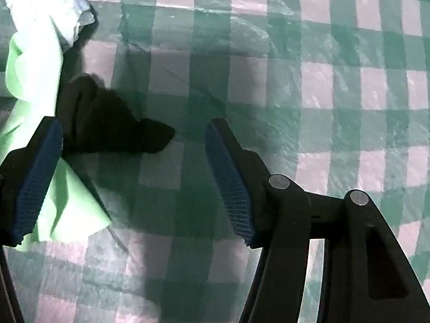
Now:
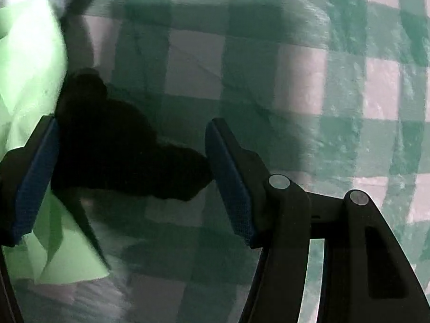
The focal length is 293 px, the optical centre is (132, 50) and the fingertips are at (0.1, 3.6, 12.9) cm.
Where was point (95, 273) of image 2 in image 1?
[97, 229]
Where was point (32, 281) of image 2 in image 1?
[41, 244]
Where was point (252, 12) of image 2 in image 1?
[210, 34]
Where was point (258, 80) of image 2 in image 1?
[216, 82]
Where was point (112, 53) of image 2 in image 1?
[111, 67]
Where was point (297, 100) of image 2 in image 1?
[246, 95]
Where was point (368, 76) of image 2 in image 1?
[303, 76]
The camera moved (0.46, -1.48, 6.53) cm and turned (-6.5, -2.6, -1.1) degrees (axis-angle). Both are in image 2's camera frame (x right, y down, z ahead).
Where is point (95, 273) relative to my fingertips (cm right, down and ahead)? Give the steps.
Same point in image 1: (97, 229)
Lens distortion: too large to triangulate
Depth ≈ 12.5 cm
Right of the camera ≈ -2.1 cm
Down from the camera ≈ 12.2 cm
From the fingertips = (right, down, depth) - fingertips = (-2.1, 12.2, 12.5) - (0.1, 3.6, 12.9) = (-2.2, 8.6, -0.4) cm
If I closed now, would that point be between the fingertips? no
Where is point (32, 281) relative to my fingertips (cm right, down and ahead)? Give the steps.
Same point in image 1: (41, 244)
Lens distortion: too large to triangulate
Depth ≈ 12.7 cm
Right of the camera ≈ -6.0 cm
Down from the camera ≈ 13.9 cm
From the fingertips = (right, down, depth) - fingertips = (-6.0, 13.9, 12.7) - (0.1, 3.6, 12.9) = (-6.1, 10.3, -0.2) cm
If I closed now, would that point be between the fingertips? no
